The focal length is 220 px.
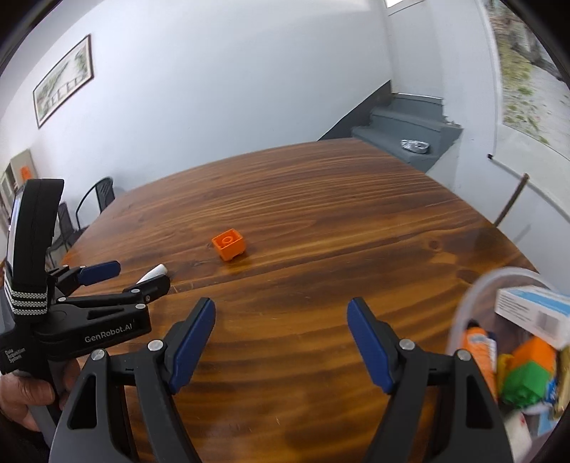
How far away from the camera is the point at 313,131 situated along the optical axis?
1.699m

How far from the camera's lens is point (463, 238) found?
8.58 inches

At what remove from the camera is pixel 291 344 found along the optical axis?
165mm

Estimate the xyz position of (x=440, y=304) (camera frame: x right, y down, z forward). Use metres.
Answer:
(0.151, 0.057, 0.160)

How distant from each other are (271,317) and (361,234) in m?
0.153

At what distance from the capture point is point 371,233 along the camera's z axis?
260 millimetres

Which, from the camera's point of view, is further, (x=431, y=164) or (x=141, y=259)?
(x=431, y=164)

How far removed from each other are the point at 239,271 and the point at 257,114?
1723mm

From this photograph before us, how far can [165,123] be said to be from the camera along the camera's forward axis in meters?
1.497

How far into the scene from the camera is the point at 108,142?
1.464m

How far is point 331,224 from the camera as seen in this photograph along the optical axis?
0.947 ft

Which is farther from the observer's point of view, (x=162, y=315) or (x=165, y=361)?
(x=162, y=315)

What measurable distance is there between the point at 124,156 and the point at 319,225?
2180 mm

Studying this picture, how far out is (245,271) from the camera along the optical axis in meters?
0.245

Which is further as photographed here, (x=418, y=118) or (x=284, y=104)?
(x=284, y=104)

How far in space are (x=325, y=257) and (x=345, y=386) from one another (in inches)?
5.63

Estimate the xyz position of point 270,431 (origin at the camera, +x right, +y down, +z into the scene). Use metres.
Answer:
(-0.007, 0.129, 0.109)

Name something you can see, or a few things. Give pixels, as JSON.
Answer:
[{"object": "clear tub", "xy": [474, 296]}]
